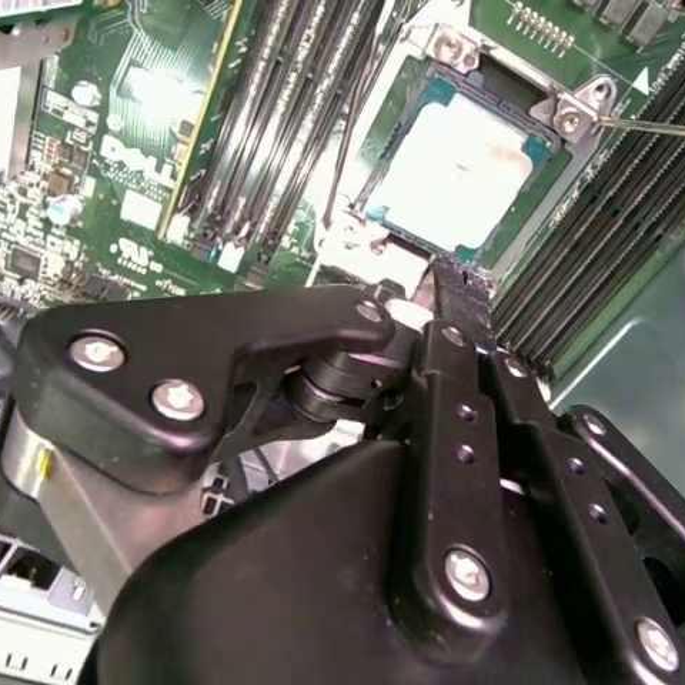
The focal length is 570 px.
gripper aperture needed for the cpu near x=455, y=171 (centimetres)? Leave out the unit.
4.2

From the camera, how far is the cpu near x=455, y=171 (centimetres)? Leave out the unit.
19.1

